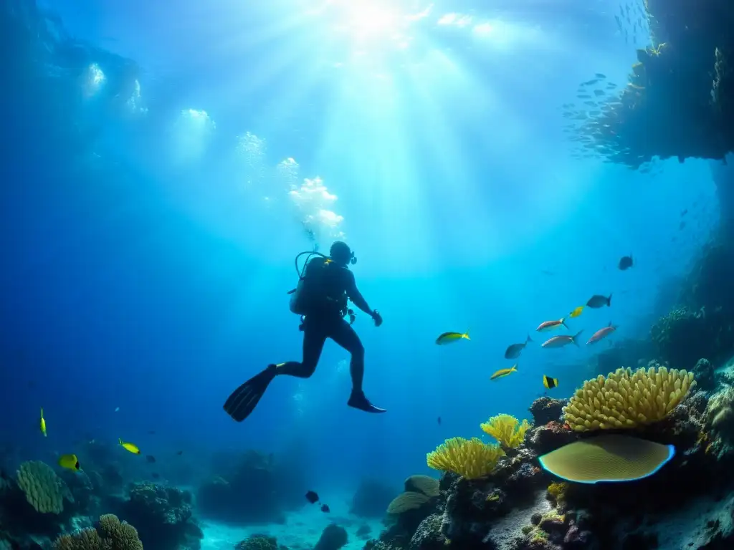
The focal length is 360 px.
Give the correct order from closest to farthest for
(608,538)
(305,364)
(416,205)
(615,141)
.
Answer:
(608,538) < (305,364) < (615,141) < (416,205)

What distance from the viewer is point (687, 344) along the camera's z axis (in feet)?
41.0

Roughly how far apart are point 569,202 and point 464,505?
1792 inches

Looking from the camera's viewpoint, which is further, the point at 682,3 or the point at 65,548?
the point at 682,3

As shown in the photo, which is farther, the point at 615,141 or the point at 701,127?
the point at 615,141

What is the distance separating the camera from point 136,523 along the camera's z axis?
11609 millimetres

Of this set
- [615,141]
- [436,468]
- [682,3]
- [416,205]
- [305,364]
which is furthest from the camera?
[416,205]

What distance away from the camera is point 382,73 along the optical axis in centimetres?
2572

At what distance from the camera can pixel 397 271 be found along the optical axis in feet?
204

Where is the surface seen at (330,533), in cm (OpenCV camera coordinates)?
(-161, 1126, 1576)

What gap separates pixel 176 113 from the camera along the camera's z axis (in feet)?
109

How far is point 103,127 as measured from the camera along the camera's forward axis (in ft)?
114

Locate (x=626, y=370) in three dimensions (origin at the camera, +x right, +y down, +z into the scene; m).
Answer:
(2.68, 0.99, 3.74)

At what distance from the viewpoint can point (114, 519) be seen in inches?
247

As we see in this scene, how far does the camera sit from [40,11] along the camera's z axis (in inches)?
958

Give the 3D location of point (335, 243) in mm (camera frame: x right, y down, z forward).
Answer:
(-688, -673, 7805)

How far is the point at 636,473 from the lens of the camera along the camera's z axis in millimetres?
2521

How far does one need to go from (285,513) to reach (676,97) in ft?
91.2

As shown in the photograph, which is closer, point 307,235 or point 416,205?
point 416,205

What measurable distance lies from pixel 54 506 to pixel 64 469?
8327 millimetres

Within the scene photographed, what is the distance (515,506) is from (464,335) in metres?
3.83

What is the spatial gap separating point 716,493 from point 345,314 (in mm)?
5897

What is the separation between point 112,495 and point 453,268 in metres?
53.7
